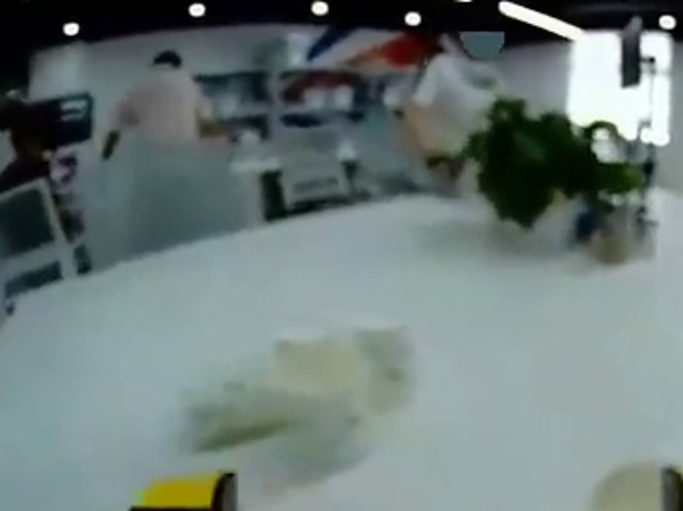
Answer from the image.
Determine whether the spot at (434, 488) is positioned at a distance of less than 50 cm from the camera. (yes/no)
Yes.
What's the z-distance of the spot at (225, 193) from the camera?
~107.7 cm.
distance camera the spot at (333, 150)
~306.8 cm.
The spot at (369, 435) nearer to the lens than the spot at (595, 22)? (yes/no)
Yes.
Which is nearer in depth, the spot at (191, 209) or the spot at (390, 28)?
The spot at (191, 209).
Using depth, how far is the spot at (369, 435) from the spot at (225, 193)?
~87.1 cm.
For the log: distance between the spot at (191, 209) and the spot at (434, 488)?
~94.3 cm.
